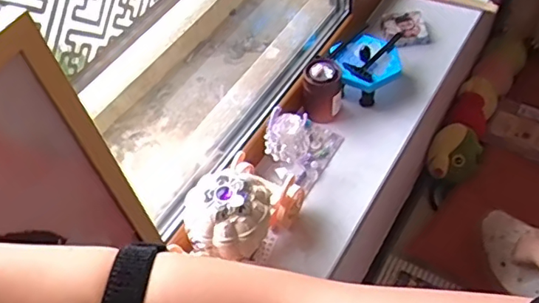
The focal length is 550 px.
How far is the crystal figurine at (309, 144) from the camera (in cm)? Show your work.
Opposite edges: (267, 122), (330, 161)
Physical size ≈ 12.2 cm
Size in the image = √((330 − 267)² + (161 − 122)²) = 74 px
Distance from the camera = focal length × physical size / size in the image = 550 × 12.2 / 74 = 90.7 cm
